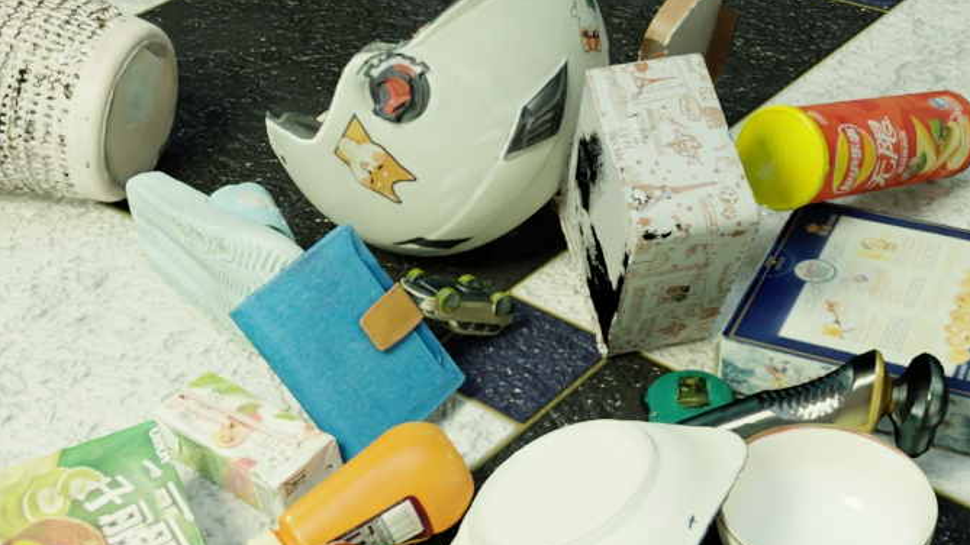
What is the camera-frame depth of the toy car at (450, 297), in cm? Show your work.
Opposite edges: (403, 276), (510, 326)
Physical span parallel to the image plane ≈ 8.0 cm
Span in the image = √((510 - 403)² + (326 - 276)²) = 118 px
Focal length ≈ 1330 px
Distance = focal length × physical span / span in the image = 1330 × 8.0 / 118 = 90.2 cm
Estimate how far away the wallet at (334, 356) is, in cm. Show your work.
Opposite edges: (298, 256), (426, 419)
Physical span parallel to the image plane ≈ 13.1 cm
Span in the image = √((426 - 298)² + (419 - 256)²) = 207 px
Distance = focal length × physical span / span in the image = 1330 × 13.1 / 207 = 84.2 cm
